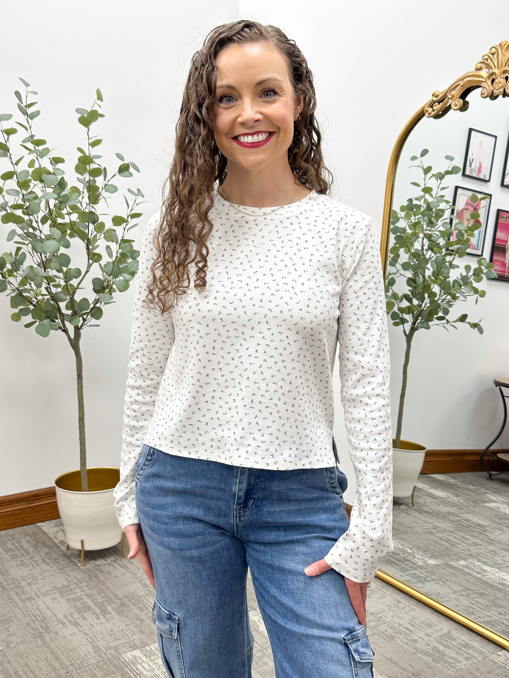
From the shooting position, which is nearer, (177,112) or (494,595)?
(494,595)

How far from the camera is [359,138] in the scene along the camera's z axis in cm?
268

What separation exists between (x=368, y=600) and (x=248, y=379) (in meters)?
1.65

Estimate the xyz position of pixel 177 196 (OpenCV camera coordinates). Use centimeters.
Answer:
(-14, -25, 108)

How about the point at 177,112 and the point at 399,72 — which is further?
the point at 177,112

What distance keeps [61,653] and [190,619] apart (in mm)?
1140

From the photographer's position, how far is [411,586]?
2.31 meters

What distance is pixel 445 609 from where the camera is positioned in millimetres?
2162

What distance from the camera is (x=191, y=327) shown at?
1.02 metres

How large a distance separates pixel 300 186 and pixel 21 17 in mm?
2175

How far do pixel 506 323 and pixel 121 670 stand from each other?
165 cm

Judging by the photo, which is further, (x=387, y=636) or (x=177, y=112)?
(x=177, y=112)

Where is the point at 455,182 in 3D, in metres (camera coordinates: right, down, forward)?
(0.73, -0.57, 2.19)

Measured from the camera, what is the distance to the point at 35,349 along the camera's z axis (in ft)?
9.10

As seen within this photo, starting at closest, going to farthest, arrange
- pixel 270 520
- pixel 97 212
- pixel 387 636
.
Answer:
1. pixel 270 520
2. pixel 387 636
3. pixel 97 212

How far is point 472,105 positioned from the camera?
83.7 inches

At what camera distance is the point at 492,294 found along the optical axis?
2.10 metres

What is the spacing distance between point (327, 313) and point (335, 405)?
2003mm

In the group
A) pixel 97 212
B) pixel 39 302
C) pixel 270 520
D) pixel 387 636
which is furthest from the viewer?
pixel 97 212

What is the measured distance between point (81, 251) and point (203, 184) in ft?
6.31

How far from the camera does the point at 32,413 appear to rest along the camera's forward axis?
9.21ft

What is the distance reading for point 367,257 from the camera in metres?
0.99

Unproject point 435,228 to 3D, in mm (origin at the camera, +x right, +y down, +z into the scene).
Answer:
(683, -418, 2281)
